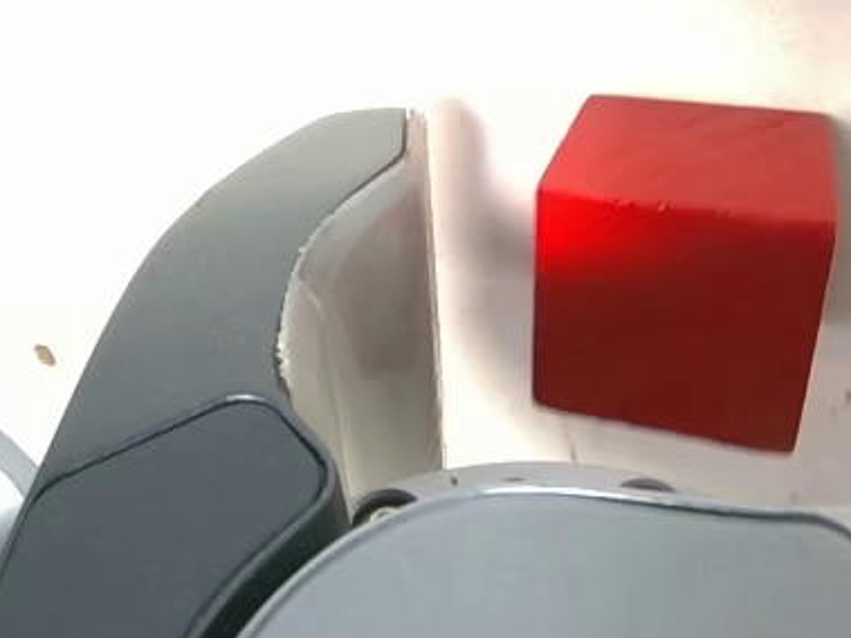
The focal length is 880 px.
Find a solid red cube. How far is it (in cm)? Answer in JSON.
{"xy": [685, 216], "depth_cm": 11.4}
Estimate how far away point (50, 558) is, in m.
0.064
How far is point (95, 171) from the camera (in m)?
0.213
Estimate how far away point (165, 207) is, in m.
0.210
